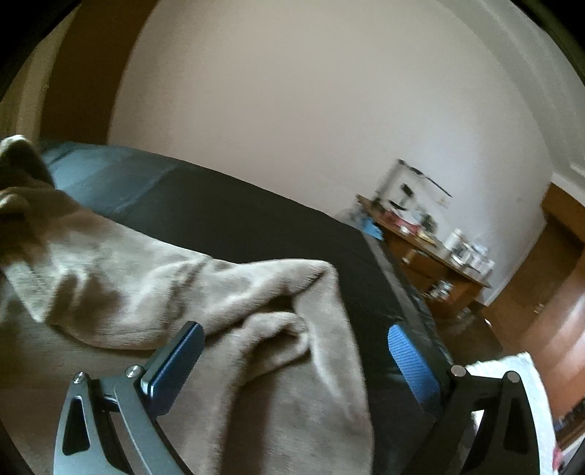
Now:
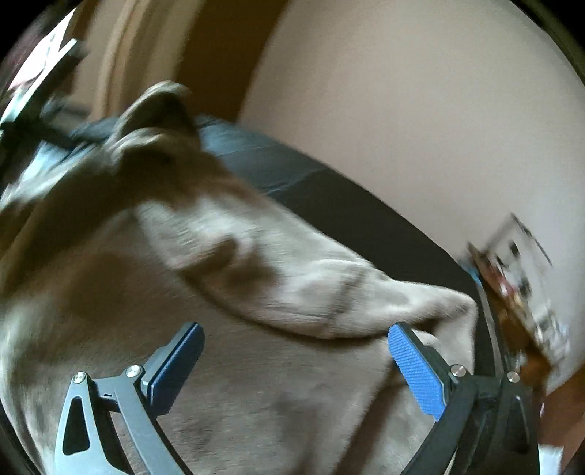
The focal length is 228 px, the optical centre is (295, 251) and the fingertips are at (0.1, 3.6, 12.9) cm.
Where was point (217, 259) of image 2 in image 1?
[60, 303]
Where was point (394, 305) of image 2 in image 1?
[236, 294]
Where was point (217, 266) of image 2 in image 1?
[63, 308]
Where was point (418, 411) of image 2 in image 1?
[310, 392]
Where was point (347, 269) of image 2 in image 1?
[178, 271]
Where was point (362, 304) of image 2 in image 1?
[199, 303]
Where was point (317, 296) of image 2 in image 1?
[149, 309]
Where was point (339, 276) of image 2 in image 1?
[168, 281]
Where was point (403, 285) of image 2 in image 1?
[245, 268]
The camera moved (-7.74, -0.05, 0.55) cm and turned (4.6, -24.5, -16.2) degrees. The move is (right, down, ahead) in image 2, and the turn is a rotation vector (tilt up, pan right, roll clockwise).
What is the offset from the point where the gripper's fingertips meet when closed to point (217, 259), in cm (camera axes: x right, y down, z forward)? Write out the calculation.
In image 1: (60, 303)
Lens distortion: too large to triangulate
Estimated depth ≈ 17.8 cm
Right of the camera ≈ -6.4 cm
Down from the camera ≈ 0.6 cm
Offset = (right, down, depth) - fingertips = (-6.4, 0.6, 17.8) - (0.1, 3.6, 12.9) = (-6.5, -3.0, 4.9) cm
Is that point where the fingertips would close? no
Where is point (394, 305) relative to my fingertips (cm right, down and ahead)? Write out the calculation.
In image 1: (236, 294)
Lens distortion: too large to triangulate
Estimated depth ≈ 20.7 cm
Right of the camera ≈ 9.8 cm
Down from the camera ≈ 5.4 cm
Offset = (right, down, depth) - fingertips = (9.8, 5.4, 20.7) - (0.1, 3.6, 12.9) = (9.7, 1.8, 7.8) cm
Is that point where the fingertips would close? no
